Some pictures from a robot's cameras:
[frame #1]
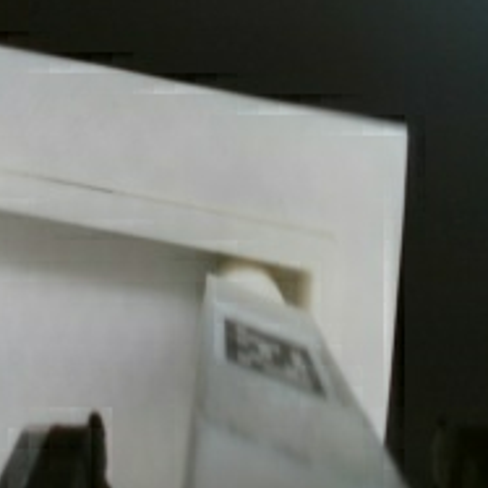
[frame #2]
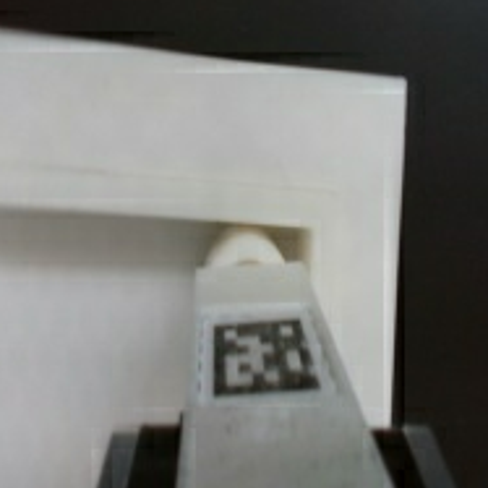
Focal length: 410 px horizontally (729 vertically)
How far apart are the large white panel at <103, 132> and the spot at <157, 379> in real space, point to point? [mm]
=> 60 millimetres
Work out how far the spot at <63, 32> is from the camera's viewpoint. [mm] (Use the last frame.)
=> 145 millimetres
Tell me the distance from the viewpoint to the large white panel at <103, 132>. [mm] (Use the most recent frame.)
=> 120 millimetres
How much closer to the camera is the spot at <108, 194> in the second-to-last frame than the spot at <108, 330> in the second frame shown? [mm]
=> 30 millimetres
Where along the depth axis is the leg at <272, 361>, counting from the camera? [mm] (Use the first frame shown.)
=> 85 millimetres
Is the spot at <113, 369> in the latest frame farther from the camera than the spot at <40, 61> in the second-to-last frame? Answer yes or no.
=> Yes
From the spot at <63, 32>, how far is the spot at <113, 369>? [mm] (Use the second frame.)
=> 71 millimetres
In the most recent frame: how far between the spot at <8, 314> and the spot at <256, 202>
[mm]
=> 96 millimetres
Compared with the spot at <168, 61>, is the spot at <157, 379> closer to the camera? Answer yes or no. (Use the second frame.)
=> No
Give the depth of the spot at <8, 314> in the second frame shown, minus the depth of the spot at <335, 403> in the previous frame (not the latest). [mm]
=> 72 millimetres
